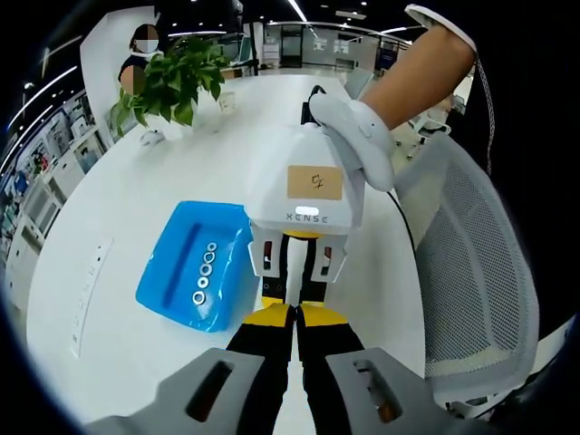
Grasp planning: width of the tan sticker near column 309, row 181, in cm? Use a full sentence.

The width of the tan sticker near column 309, row 181 is 1.5 centimetres.

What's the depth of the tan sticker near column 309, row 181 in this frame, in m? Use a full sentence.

Seen from the camera, the tan sticker near column 309, row 181 lies at a depth of 0.087 metres.

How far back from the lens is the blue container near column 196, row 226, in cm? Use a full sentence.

Relative to the camera, the blue container near column 196, row 226 sits at a depth of 28.6 centimetres.

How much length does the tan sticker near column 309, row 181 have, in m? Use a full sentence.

The estimated length of the tan sticker near column 309, row 181 is 0.025 metres.

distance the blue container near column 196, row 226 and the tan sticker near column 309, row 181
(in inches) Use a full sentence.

In the real scene, the blue container near column 196, row 226 and the tan sticker near column 309, row 181 are separated by 10.3 inches, point to point.

